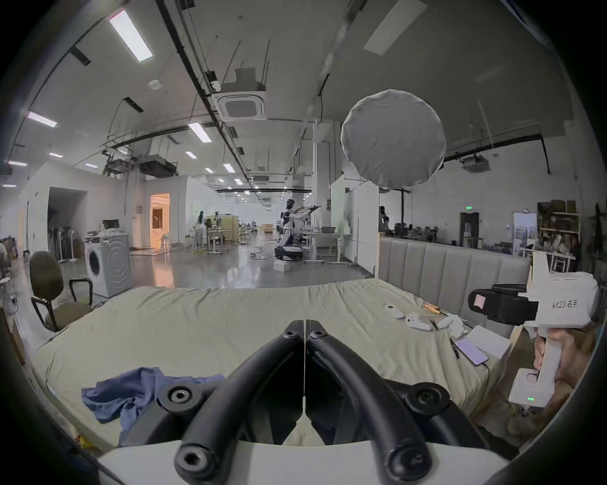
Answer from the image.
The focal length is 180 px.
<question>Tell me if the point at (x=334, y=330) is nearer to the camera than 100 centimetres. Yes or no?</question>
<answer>yes</answer>
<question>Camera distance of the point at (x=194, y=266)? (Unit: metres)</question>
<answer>Around 3.659 metres.</answer>
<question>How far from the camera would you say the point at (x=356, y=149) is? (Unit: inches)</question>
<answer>Around 50.6 inches.</answer>
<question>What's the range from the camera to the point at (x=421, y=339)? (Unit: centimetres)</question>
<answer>Maybe 55.8 centimetres.</answer>
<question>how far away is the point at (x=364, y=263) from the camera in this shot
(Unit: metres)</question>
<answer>3.471 metres from the camera.</answer>
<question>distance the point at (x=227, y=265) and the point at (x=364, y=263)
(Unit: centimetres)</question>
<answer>Straight line: 303.7 centimetres.</answer>
